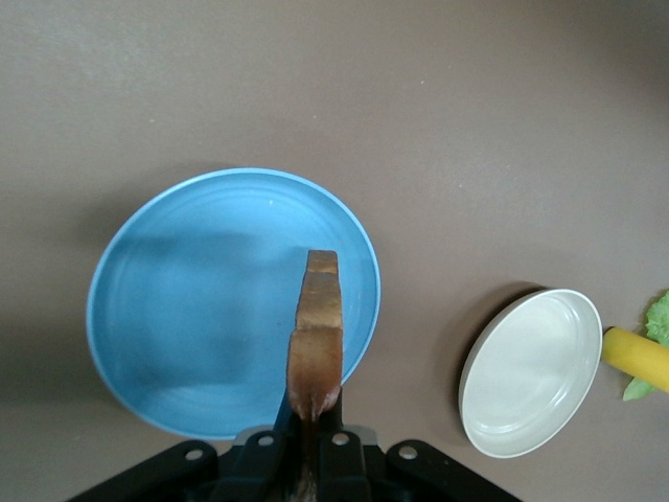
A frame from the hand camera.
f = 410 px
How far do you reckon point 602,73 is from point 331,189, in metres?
0.305 m
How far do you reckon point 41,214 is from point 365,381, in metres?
0.280 m
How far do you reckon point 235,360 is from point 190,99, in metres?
0.183 m
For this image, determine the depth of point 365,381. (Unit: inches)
14.7 in
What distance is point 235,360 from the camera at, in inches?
11.8 in
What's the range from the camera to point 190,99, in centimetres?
25.7 cm
